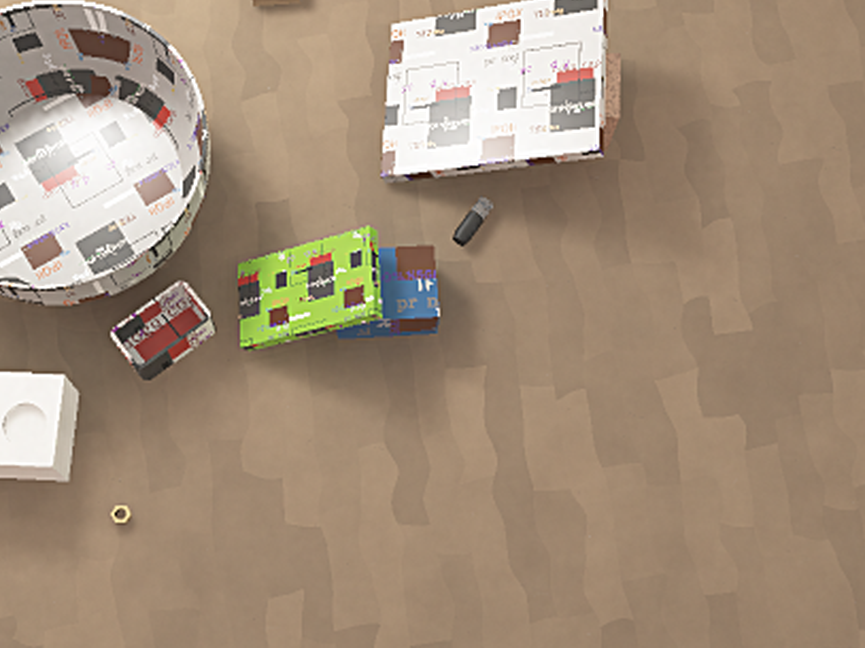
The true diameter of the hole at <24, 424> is 32 millimeters.
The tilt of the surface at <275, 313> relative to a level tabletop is 30°.
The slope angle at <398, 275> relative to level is 0°.
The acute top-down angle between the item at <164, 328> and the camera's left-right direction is 39°.
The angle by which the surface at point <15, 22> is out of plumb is 3°.
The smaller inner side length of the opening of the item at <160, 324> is 34 millimeters.
